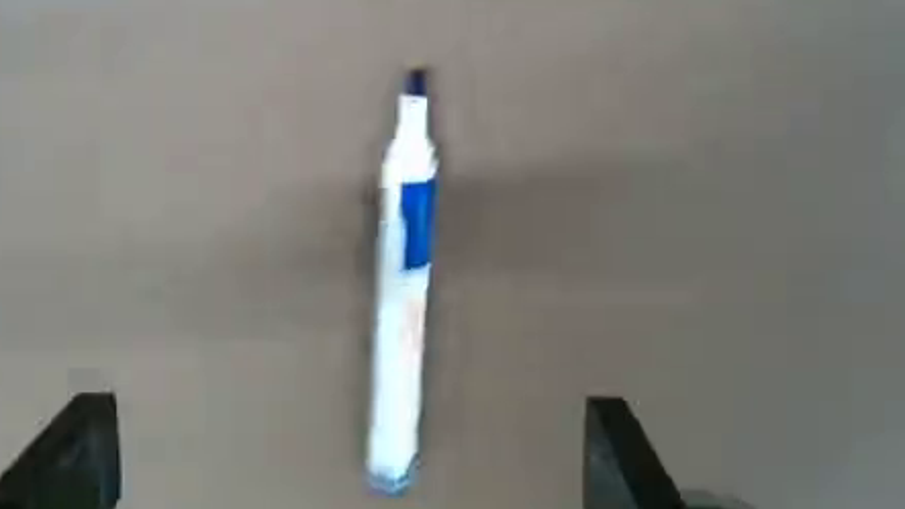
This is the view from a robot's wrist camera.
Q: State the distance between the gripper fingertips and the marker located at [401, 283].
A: Estimated at 8 centimeters.
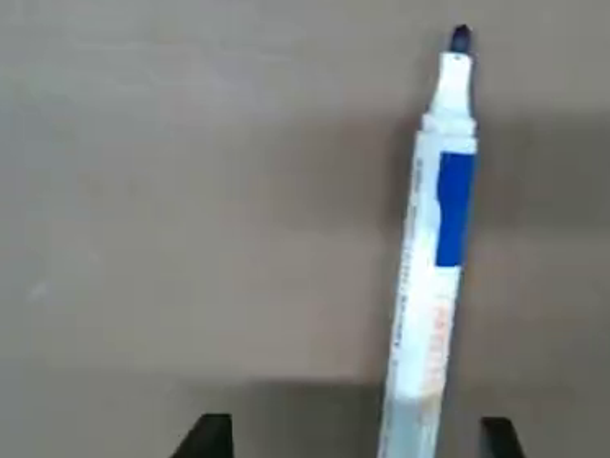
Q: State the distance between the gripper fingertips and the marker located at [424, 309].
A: Estimated at 4 centimeters.
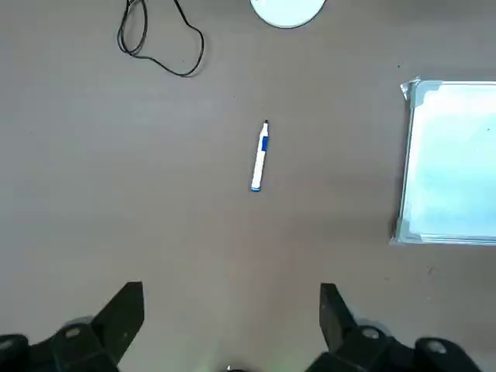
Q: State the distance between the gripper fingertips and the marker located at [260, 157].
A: Estimated at 43 centimeters.
